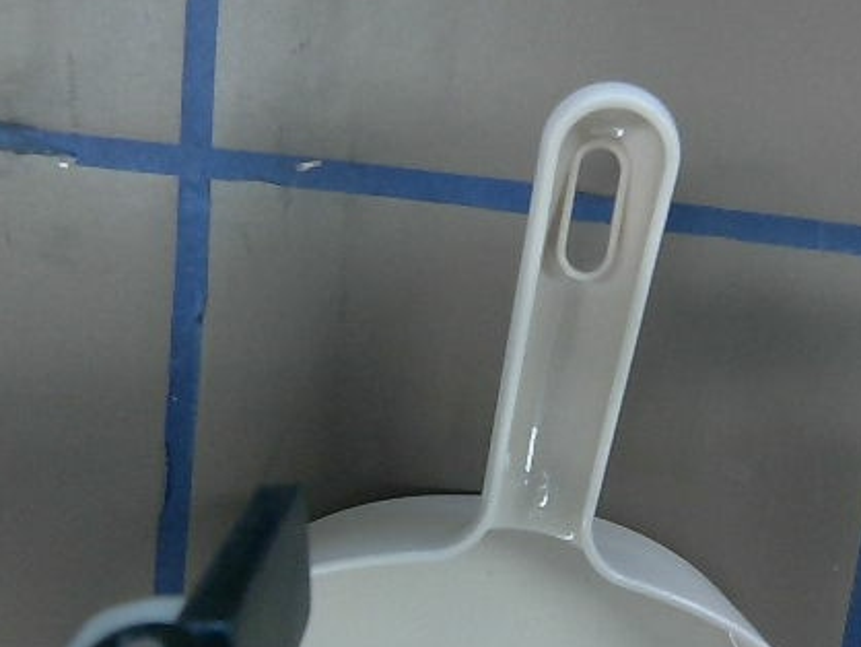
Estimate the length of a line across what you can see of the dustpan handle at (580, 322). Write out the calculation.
Real size ≈ 14.6 cm
Edge pixels: (546, 533), (620, 86)
Size in the image = √((620 − 546)² + (533 − 86)²) = 453 px
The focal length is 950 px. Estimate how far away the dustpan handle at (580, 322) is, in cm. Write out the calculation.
Depth = focal length × real size ÷ size in the image = 950 × 14.6 ÷ 453 = 30.6 cm
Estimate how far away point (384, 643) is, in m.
0.316
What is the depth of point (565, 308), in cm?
30.7
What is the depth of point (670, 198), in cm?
30.3
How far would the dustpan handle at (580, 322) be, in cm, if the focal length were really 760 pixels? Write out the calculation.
Depth = focal length × real size ÷ size in the image = 760 × 14.6 ÷ 453 = 24.5 cm
